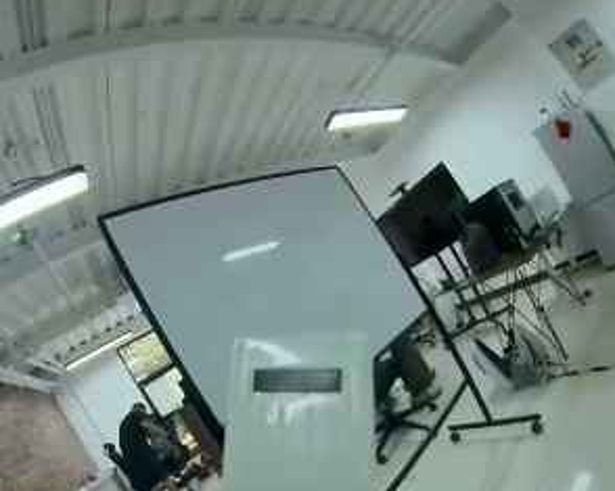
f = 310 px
Quick sanity check: the whiteboard at (262, 281) more than 200 cm out from the camera? (yes/no) -> No.
Ranking the spot at (419, 218) and the spot at (454, 368) by distance from the camera, which comes out farther? -> Of the pair the spot at (419, 218) and the spot at (454, 368), the one farther out is the spot at (419, 218).
Where along the depth axis is the spot at (547, 132), counting from the camera? No need to be exact. -> From the lens, the spot at (547, 132) is about 270 cm away.
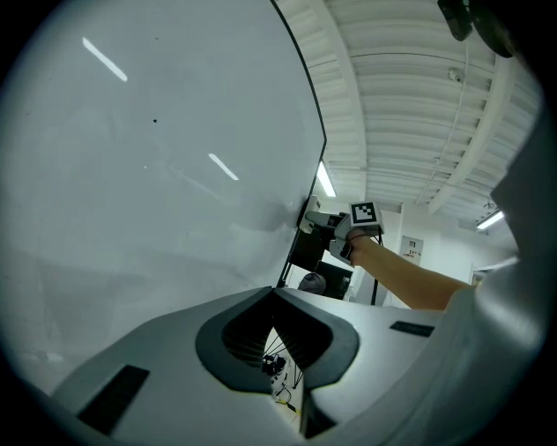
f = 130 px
Quick sanity check: the whiteboard at (154, 172) more than 20 cm out from the camera? (yes/no) -> No.
Ranking the spot at (330, 268) and the spot at (229, 222) by distance from the camera, which comes out farther? -> Of the pair the spot at (330, 268) and the spot at (229, 222), the one farther out is the spot at (330, 268).
Where along the depth axis is the spot at (320, 170), counting from the camera? No need to be exact. -> From the lens, the spot at (320, 170) is about 199 cm away.
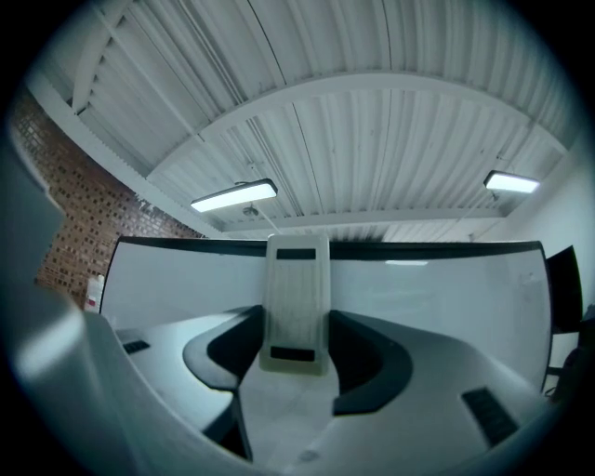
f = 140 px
Quick sanity check: the eraser at (298, 278) more than 20 cm out from the camera? (yes/no) -> No.
Ranking the spot at (390, 204) and the spot at (374, 271) by distance from the camera, which comes out farther? -> Of the pair the spot at (390, 204) and the spot at (374, 271), the one farther out is the spot at (390, 204).
Where along the depth axis is the spot at (367, 246), counting from the camera? No need to be exact. -> From the lens, the spot at (367, 246) is about 14 cm away.
